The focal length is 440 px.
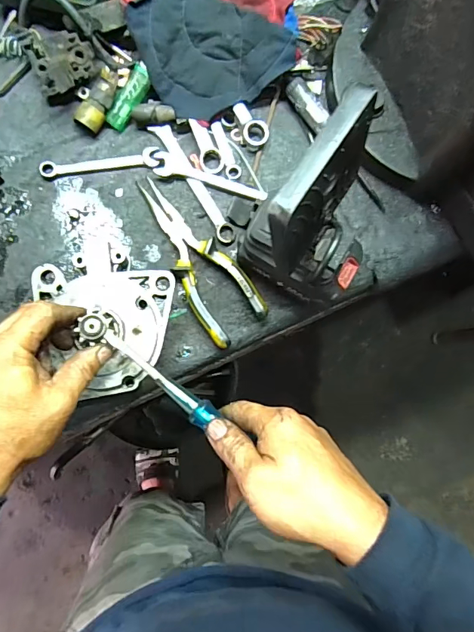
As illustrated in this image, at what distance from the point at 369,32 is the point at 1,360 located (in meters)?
0.474

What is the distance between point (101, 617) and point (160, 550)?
11.6 cm

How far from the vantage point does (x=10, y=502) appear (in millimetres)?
1191

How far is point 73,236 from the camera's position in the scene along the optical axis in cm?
47.2

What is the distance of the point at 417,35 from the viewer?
402mm

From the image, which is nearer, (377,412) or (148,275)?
(148,275)

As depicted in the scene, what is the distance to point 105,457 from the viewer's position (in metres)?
1.213

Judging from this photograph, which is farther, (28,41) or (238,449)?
(28,41)

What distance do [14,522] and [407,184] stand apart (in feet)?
4.219

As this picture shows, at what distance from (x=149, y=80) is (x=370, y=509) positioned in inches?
17.95

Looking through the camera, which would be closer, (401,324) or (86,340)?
(86,340)

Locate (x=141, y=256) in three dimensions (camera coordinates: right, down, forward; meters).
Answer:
(-0.105, -0.065, 0.480)

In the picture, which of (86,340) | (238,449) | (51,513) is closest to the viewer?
(238,449)

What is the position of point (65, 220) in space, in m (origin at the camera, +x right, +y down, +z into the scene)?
(-0.185, -0.103, 0.471)

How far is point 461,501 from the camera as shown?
1280 millimetres

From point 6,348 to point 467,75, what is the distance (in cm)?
41.5

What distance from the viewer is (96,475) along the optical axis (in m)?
1.213

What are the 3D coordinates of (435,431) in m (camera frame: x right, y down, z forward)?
(0.584, 0.339, 1.293)

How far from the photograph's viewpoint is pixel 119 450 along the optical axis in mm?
1212

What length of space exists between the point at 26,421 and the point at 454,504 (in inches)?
53.14

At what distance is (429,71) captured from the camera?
0.400 metres

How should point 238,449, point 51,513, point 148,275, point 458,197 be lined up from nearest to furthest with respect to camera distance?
point 238,449 → point 148,275 → point 458,197 → point 51,513

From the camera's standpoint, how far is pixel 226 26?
0.463 metres
